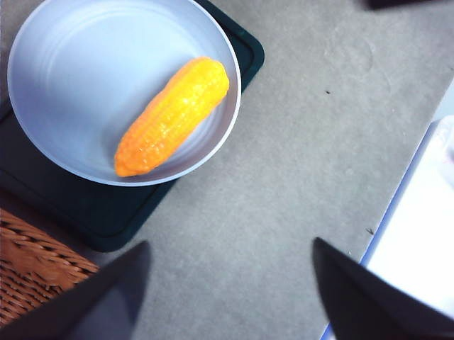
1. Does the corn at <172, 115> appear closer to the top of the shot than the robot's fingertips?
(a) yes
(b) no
a
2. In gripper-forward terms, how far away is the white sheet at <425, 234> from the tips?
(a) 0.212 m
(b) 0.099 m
a
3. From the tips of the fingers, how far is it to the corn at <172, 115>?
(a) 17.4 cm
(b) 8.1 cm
a
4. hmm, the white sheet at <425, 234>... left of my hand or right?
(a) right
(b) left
a
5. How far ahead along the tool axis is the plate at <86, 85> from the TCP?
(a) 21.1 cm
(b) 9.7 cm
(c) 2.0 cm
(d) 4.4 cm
a
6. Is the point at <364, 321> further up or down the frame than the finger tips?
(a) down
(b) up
a
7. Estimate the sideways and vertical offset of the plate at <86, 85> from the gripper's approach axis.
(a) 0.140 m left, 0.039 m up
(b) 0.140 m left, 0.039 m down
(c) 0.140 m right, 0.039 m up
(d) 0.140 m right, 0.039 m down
a
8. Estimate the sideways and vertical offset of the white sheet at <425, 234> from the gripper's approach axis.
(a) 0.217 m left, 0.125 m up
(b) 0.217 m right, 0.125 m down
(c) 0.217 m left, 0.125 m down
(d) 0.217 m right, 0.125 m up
b
